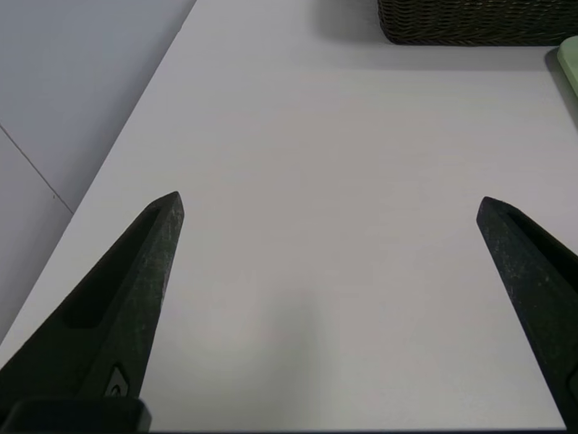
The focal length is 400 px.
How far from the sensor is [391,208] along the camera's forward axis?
0.977 ft

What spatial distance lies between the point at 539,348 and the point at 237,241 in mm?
222

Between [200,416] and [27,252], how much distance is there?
18.9 cm

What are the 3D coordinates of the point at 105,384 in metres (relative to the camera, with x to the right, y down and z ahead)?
(-0.033, 0.030, 0.071)

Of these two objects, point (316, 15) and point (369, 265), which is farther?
point (316, 15)

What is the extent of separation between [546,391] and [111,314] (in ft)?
0.765

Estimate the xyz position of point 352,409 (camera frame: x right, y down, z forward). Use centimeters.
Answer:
(3.5, 10.5, 21.6)

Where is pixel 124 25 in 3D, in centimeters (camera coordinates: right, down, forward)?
(-16.8, -19.6, 41.0)

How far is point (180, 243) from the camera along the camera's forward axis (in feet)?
0.969

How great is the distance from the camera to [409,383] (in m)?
0.221

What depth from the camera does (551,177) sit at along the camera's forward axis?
303 mm

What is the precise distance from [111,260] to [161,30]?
0.473 meters

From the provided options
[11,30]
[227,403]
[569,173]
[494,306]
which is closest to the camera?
[227,403]

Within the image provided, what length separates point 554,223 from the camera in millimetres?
278

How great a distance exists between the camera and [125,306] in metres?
0.081

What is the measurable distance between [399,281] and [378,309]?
0.025 metres

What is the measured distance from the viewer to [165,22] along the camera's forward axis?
1.617 feet

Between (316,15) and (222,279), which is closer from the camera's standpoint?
(222,279)

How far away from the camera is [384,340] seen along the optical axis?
0.237 meters

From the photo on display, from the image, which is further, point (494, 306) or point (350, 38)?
point (350, 38)

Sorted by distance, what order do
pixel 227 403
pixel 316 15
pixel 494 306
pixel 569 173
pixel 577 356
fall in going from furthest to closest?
pixel 316 15, pixel 569 173, pixel 494 306, pixel 227 403, pixel 577 356

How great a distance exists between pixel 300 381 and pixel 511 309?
0.137m

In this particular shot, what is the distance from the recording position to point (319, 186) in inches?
12.53
